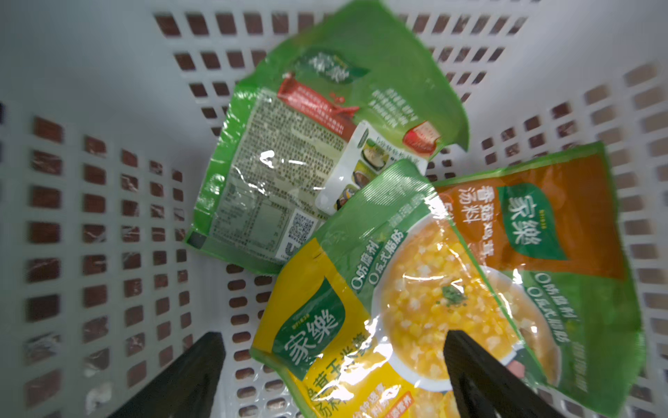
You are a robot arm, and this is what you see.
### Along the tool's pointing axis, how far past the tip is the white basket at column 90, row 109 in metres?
approximately 0.031 m

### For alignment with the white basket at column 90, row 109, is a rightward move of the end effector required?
nope

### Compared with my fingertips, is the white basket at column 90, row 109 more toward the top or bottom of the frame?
top

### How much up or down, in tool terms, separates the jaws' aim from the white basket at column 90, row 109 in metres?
up by 0.080 m

